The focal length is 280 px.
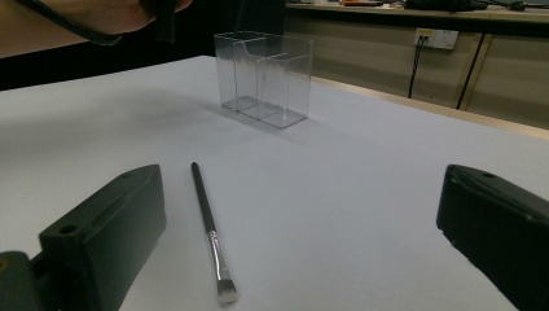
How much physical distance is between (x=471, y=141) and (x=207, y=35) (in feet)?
3.008

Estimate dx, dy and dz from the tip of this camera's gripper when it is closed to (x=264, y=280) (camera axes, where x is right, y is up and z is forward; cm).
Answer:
(-1.5, -7.2, 6.3)

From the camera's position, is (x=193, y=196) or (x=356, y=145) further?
(x=356, y=145)

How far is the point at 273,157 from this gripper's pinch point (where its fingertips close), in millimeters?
188

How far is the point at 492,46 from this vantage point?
119.3 cm

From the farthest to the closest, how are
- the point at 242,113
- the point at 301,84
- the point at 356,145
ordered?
the point at 242,113
the point at 301,84
the point at 356,145

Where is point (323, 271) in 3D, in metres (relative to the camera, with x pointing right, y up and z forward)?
(0.031, -0.074, 0.180)

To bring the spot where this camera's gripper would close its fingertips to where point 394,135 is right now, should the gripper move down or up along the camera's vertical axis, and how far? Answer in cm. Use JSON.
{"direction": "up", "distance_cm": 3.1}

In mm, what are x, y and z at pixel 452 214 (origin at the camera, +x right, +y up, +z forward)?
(47, -16, 74)

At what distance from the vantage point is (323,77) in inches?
69.88

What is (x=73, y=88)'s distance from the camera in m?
0.507

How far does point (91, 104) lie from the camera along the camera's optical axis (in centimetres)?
44.0

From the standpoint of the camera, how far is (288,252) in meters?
0.194

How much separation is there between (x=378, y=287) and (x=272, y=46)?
317 mm

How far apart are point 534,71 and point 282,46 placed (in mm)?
1315

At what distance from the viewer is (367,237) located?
8.02 inches

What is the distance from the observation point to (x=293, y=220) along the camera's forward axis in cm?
21.9

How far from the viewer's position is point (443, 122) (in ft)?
1.224

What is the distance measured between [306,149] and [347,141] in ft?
0.174

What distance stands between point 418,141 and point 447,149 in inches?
1.18

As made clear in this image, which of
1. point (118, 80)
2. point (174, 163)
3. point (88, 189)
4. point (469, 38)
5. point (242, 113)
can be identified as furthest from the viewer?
point (469, 38)

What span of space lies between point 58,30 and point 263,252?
335 millimetres

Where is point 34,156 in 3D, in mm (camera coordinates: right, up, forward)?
(-263, -1, 306)

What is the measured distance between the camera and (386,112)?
402 mm

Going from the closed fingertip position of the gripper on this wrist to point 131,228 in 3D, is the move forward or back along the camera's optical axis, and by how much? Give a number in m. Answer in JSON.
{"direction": "back", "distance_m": 0.042}

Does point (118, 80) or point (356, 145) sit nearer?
point (356, 145)

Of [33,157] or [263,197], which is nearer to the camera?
[263,197]
